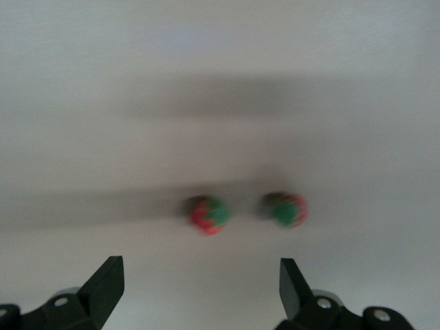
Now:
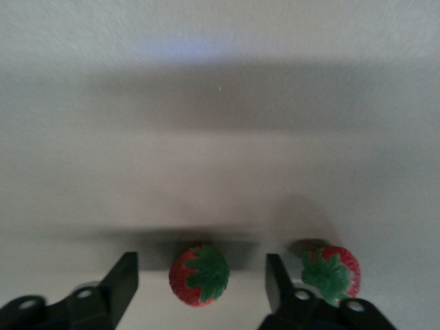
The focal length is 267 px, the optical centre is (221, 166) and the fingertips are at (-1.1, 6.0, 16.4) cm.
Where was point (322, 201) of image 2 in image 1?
[283, 165]
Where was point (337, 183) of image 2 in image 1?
[292, 152]
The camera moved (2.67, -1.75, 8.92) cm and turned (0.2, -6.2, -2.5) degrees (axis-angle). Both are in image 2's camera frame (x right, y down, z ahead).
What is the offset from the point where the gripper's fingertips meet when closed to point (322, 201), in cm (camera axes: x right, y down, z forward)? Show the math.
In image 1: (283, 165)
Lens distortion: small
Corrected for the turn = (283, 165) rotated by (-0.2, 6.2, 2.5) degrees = (314, 169)
Disparity in y = 169 - 201 = -32 px
Pixels from centre = 169 - 166 = 3 px
Depth = (focal length * move down - pixels from centre * move ahead) / disparity = (267 * (-1.75) - 3 * 8.92) / (-32) = (-467.25 - 26.76) / (-32) = -494.01 / (-32) = 15.4 cm
Right of the camera = (x - centre x) * depth / focal length = (322 - 221) * 15.4 / 267 = 5.8 cm
Down from the camera = (y - centre y) * depth / focal length = (201 - 166) * 15.4 / 267 = 2.0 cm
Offset = (right, down, depth) - fingertips = (5.8, 2.0, 15.4) - (-1.1, 6.0, 16.4) = (6.9, -4.0, -1.0) cm
Would closing now pinch that exact spot? no
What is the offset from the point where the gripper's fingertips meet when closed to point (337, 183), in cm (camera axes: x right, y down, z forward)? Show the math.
In image 1: (292, 152)
Lens distortion: small
Corrected for the turn = (292, 152) rotated by (-0.2, 6.2, 2.5) degrees = (325, 156)
Disparity in y = 156 - 183 = -27 px
Pixels from centre = 156 - 166 = -10 px
Depth = (focal length * move down - pixels from centre * move ahead) / disparity = (267 * (-1.75) - (-10) * 8.92) / (-27) = (-467.25 - (-89.2)) / (-27) = -378.05 / (-27) = 14.0 cm
Right of the camera = (x - centre x) * depth / focal length = (337 - 221) * 14.0 / 267 = 6.1 cm
Down from the camera = (y - centre y) * depth / focal length = (183 - 166) * 14.0 / 267 = 0.9 cm
Offset = (right, down, depth) - fingertips = (6.1, 0.9, 14.0) - (-1.1, 6.0, 16.4) = (7.2, -5.1, -2.4) cm
Would closing now pinch that exact spot? no
